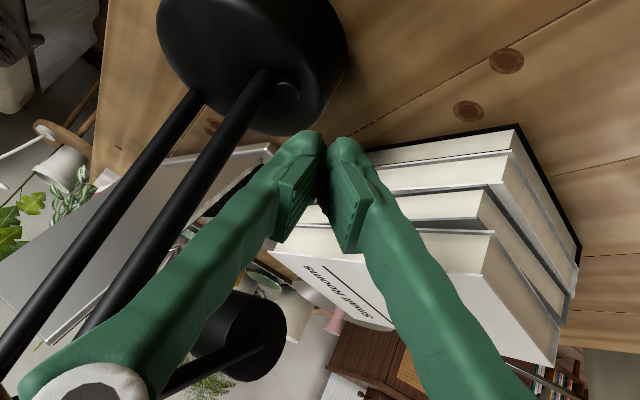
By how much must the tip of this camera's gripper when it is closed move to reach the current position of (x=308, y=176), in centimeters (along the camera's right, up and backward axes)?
(-0.5, -0.6, 2.8)

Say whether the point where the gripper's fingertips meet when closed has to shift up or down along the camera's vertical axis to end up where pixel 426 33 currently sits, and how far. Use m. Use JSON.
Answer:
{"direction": "up", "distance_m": 0.073}

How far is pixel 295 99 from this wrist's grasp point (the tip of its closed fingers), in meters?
0.061

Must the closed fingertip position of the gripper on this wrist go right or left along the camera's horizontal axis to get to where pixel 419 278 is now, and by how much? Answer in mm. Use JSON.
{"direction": "right", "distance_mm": 26}

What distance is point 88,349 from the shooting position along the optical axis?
2.95 inches

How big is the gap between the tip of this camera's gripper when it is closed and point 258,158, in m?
0.199

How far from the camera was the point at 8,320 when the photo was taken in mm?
1571

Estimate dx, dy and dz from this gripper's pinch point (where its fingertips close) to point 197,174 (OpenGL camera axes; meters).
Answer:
(-0.057, -0.003, -0.010)

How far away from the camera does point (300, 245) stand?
1.048 feet

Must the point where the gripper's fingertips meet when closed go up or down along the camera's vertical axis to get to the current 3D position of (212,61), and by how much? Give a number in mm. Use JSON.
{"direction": "up", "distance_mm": 62}

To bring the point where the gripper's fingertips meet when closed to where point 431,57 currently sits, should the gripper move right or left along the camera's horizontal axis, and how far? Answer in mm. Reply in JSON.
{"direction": "right", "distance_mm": 61}

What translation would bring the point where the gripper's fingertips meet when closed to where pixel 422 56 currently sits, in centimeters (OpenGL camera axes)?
(5.7, 6.6, -5.2)

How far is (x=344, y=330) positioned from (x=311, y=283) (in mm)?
2008

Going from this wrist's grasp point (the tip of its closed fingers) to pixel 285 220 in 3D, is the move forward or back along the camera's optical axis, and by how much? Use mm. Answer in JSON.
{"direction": "back", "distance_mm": 35}

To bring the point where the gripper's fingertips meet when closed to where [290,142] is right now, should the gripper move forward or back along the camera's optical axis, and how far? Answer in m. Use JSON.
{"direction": "back", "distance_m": 0.019}

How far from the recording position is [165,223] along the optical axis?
0.574ft

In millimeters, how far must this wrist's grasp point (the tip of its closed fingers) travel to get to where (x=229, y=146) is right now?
50

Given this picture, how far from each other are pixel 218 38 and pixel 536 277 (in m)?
0.240

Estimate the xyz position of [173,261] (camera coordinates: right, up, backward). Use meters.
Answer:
(-0.035, -0.015, -0.098)

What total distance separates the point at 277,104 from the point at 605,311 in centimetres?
36.6
